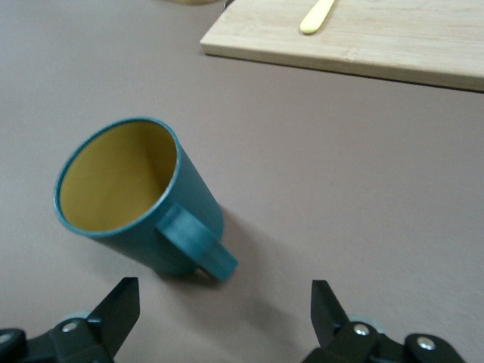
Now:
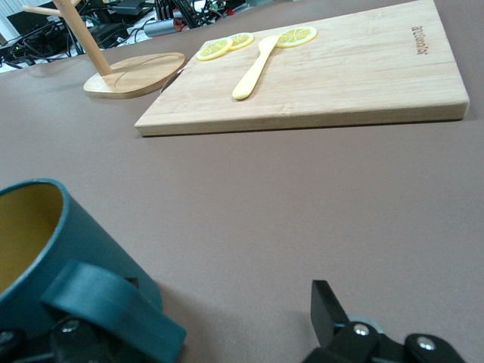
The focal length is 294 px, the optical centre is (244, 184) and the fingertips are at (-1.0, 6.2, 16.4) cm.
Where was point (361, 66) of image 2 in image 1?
[440, 16]
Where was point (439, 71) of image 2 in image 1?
out of view
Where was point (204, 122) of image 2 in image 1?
[269, 53]
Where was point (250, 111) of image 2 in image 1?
[315, 49]
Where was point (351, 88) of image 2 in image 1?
[421, 42]
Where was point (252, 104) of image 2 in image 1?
[318, 42]
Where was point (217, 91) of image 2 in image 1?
[284, 17]
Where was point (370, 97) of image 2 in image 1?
[436, 57]
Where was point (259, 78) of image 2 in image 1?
[329, 11]
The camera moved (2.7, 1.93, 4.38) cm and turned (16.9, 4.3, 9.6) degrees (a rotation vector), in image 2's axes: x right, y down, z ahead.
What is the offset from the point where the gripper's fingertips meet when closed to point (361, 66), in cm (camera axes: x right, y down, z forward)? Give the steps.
Same point in image 1: (440, 16)
Lens distortion: small
With the camera's turn undone = (440, 16) rotated by (-16.9, -4.3, -9.6) degrees = (370, 98)
Disparity in y = 98 - 66 = 32 px
Pixels from centre = 98 - 184 = -86 px
Depth = (focal length × move down - pixels from centre × move ahead) / disparity = (294 × 1.93 - (-86) × 4.38) / 32 = (567.42 - (-376.68)) / 32 = 944.1 / 32 = 29.5 cm
Right of the camera ≈ 11.9 cm
Down from the camera ≈ -12.0 cm
Offset = (right, down, depth) - fingertips = (11.9, -12.0, 29.5) - (-1.0, 6.2, 16.4) = (12.9, -18.2, 13.1) cm
Between the fingers? no
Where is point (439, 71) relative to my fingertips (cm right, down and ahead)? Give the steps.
Same point in image 1: out of view, so can't triangulate
Estimated depth ≈ 25.7 cm
Right of the camera ≈ 17.2 cm
Down from the camera ≈ -10.0 cm
Offset = (right, down, depth) - fingertips = (17.2, -10.0, 25.7) - (-1.0, 6.2, 16.4) = (18.2, -16.2, 9.3) cm
Between the fingers? no
